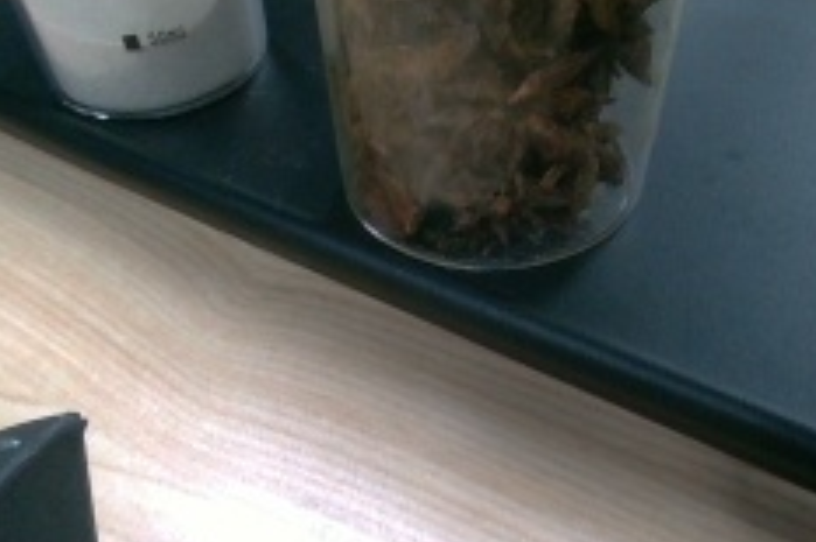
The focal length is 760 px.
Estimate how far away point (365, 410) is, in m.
0.143
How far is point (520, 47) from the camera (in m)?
0.120
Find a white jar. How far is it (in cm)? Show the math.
Position in the image: (148, 33)
Opposite edges: (36, 43), (264, 43)
Apparent size = 264 - 36 = 228 px
True size ≈ 5.4 cm
Distance = focal length * true size / apparent size = 760 * 5.4 / 228 = 18.0 cm
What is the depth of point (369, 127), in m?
0.138
